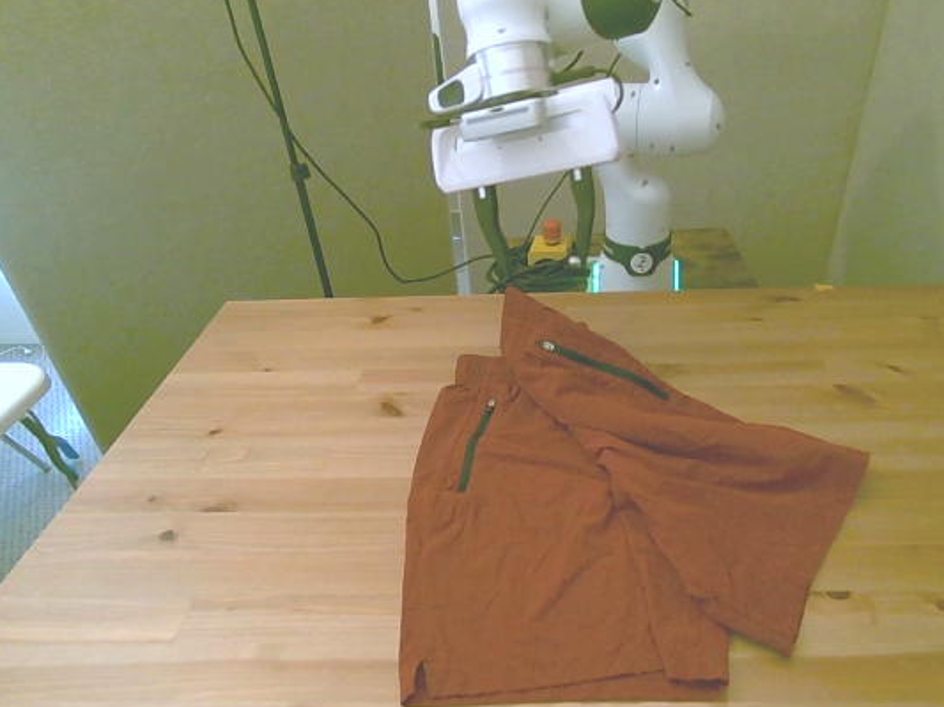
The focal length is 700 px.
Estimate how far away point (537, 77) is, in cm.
68.6
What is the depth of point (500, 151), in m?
0.72
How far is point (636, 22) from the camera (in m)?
0.71
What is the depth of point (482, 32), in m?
0.68
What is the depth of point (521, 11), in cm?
67.3
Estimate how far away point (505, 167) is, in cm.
72.4
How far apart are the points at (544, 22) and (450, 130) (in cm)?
15.0
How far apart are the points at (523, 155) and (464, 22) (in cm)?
14.0
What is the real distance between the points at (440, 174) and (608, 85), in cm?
19.9
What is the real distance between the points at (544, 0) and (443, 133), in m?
0.17
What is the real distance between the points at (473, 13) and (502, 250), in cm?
23.7
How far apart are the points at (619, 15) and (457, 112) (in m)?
0.19
